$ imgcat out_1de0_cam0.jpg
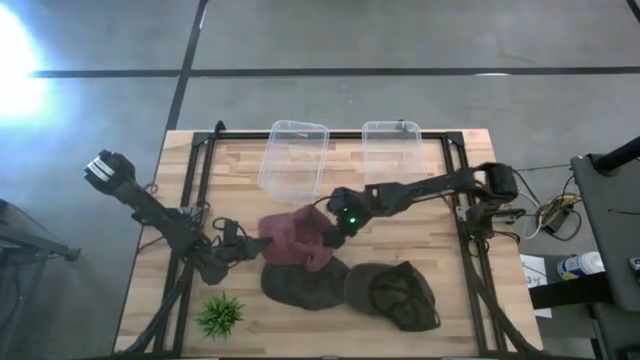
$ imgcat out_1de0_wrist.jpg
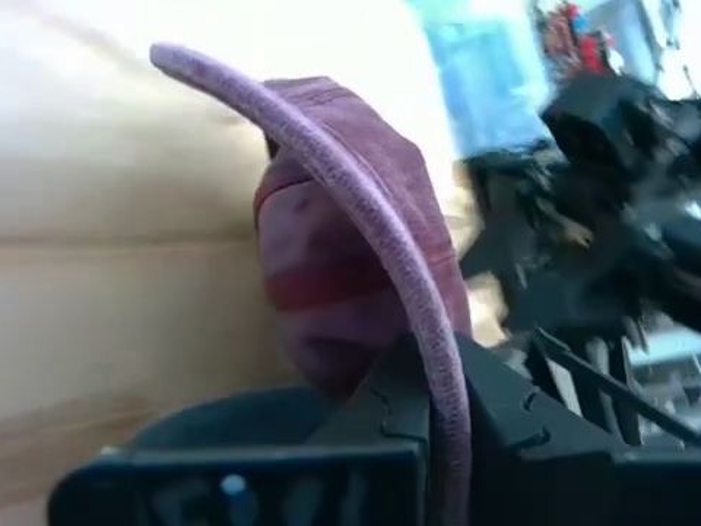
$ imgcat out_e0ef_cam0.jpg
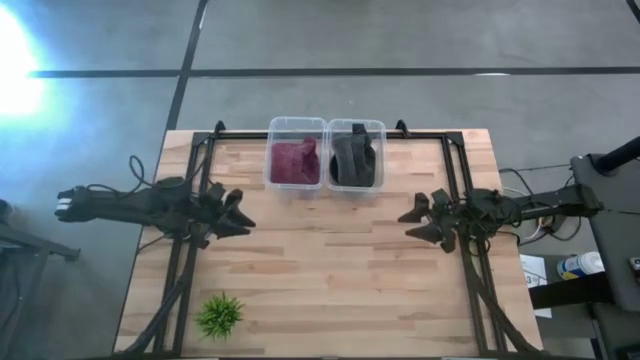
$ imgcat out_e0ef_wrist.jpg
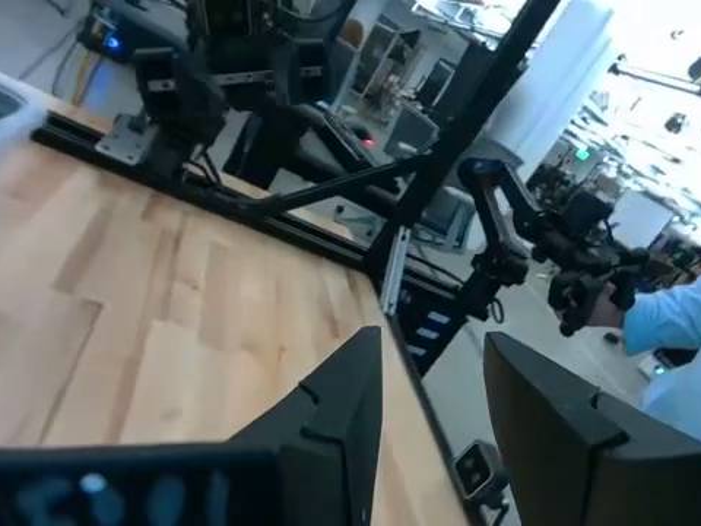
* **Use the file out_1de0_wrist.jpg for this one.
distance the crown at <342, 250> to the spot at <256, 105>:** 4.3 centimeters
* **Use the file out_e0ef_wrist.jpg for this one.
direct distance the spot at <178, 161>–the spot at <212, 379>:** 36.2 centimeters
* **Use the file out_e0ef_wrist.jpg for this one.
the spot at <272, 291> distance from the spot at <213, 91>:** 26.2 centimeters
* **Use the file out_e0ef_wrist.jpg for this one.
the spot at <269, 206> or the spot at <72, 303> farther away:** the spot at <269, 206>
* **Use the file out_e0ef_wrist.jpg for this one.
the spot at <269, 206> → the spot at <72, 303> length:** 36.9 centimeters
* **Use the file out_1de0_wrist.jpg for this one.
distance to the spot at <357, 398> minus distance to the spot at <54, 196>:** -12.4 centimeters
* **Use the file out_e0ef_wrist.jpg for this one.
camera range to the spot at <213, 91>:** 51.3 centimeters
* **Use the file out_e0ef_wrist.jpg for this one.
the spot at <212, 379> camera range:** 46.2 centimeters
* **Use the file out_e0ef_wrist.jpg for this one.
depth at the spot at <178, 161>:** 69.6 centimeters
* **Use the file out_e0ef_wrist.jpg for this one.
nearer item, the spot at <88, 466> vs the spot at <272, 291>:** the spot at <88, 466>
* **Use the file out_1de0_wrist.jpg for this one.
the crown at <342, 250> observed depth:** 11.5 centimeters
